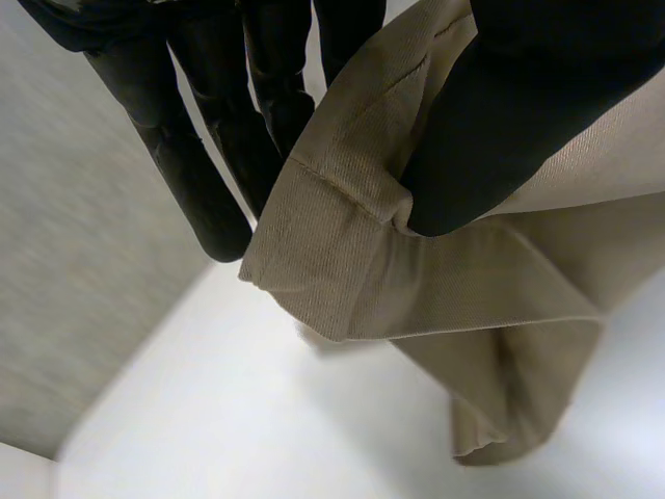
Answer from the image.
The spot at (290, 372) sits 39 centimeters from the camera.
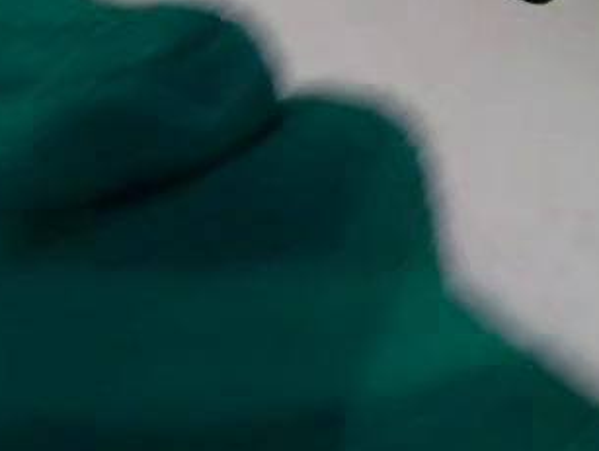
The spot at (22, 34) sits 29 centimeters from the camera.
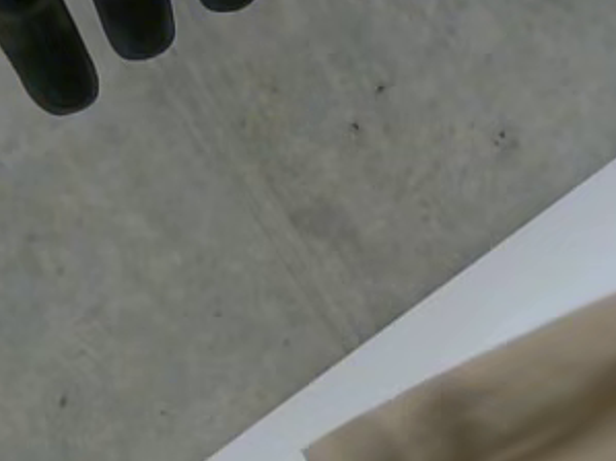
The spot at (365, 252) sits 67 centimeters from the camera.
